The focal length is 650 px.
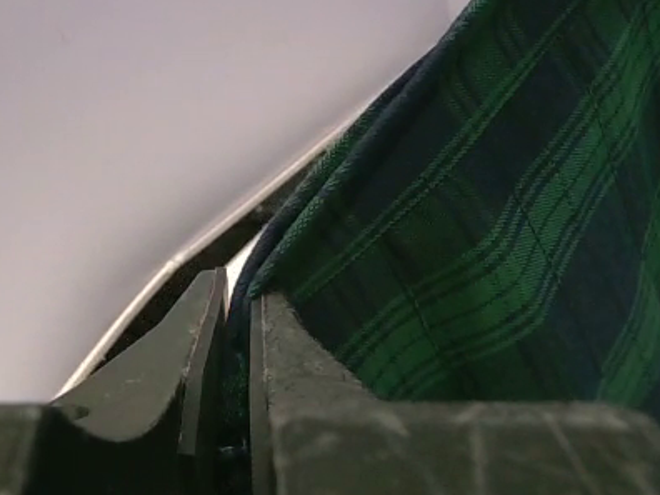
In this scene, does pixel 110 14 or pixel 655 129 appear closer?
pixel 655 129

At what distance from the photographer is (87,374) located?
75.2cm

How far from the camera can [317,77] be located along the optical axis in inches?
34.26

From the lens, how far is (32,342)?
0.70 m

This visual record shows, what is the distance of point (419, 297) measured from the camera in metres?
0.18

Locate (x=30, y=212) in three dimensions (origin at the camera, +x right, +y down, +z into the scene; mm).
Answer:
(-303, -35, 633)

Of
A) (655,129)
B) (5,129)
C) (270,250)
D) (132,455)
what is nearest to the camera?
(132,455)

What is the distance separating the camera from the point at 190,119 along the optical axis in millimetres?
740

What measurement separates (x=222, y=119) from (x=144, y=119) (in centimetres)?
11.2

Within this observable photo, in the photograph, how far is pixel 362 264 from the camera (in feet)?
0.56

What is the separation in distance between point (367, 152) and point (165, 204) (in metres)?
0.63

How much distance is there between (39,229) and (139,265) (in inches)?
5.76

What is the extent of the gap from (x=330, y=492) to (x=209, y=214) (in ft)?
2.65

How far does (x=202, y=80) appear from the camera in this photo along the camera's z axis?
2.394 ft

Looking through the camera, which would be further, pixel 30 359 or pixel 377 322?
pixel 30 359

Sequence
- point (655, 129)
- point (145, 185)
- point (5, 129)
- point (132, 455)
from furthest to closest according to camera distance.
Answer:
point (145, 185) → point (5, 129) → point (655, 129) → point (132, 455)

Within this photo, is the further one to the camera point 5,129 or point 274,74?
point 274,74

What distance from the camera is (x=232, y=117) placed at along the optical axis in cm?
78.6

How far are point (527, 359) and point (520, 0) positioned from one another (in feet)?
0.35

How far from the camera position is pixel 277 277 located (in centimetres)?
14.0

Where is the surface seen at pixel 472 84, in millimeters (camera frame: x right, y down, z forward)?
(39, -45, 181)

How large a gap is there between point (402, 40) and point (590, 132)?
793mm

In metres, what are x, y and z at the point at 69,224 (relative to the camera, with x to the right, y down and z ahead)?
(-0.279, -0.025, 0.673)
